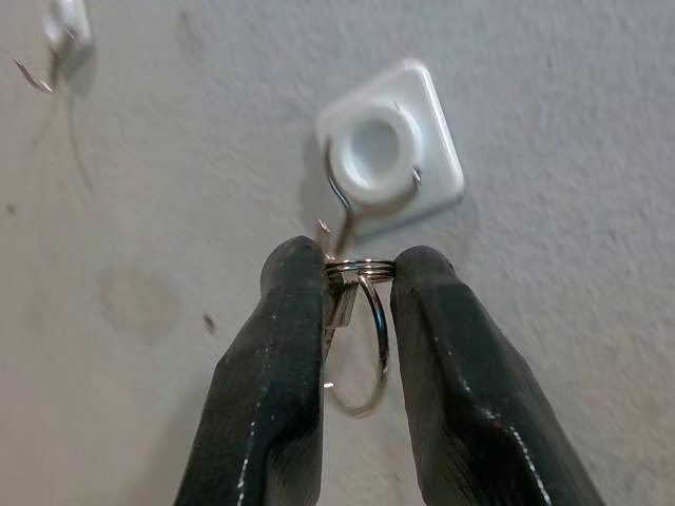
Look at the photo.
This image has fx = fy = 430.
Depth comparison of pixel (172, 277) and pixel (668, 347): the farther is pixel (172, 277).
The range from the camera to pixel (633, 246) is 4.1 inches.
Seen from the camera, pixel (639, 376) lies at a depth of 4.2 inches.
The photo places pixel (44, 28) at a depth of 9.0 inches.
As the crow flies, pixel (172, 277) to pixel (639, 376) is 7.2 inches.
The real-world distance between pixel (410, 164) and pixel (44, 28) is approximately 8.9 inches.
